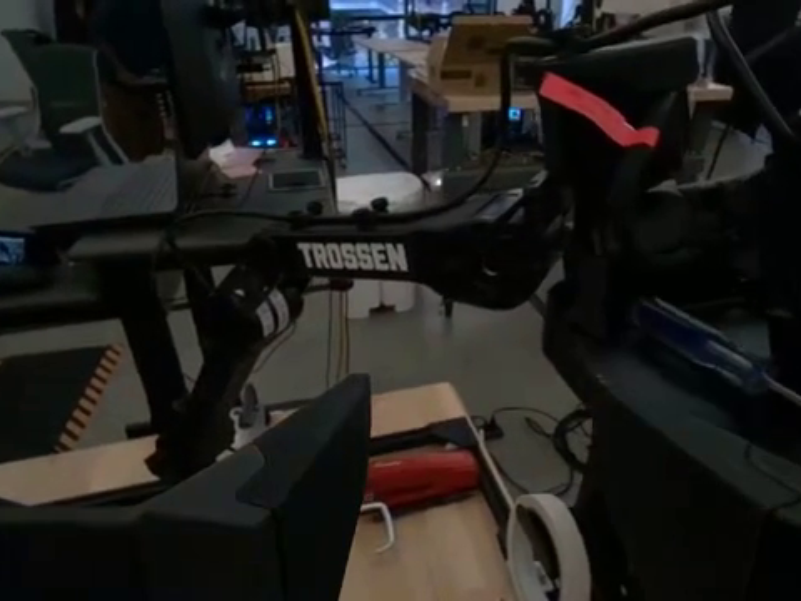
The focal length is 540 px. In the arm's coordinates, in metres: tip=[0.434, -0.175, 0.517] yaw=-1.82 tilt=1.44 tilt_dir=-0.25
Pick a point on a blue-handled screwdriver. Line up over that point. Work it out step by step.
Blue-handled screwdriver: at (706, 363)
Going straight down, the gripper lands: below the image
Gap right in the image: about 0.158 m
Gap up in the image: about 0.182 m
Image right, in the arm's axes = (cos(yaw), sin(yaw)) = (cos(-1.82), sin(-1.82)) = (-0.247, -0.969)
Image up, in the arm's axes = (-sin(yaw), cos(yaw)) = (0.969, -0.247)
Move = gap right * image right + gap up * image up = 0.158 * (-0.247, -0.969) + 0.182 * (0.969, -0.247) = (0.137, -0.198) m
Goal = tip + move = (0.434, -0.175) + (0.137, -0.198) = (0.571, -0.373) m
Length of the move = sqrt(0.137^2 + (-0.198)^2) = 0.241 m
Already lined up (within 0.02 m)? 0.241 >= 0.02, so no
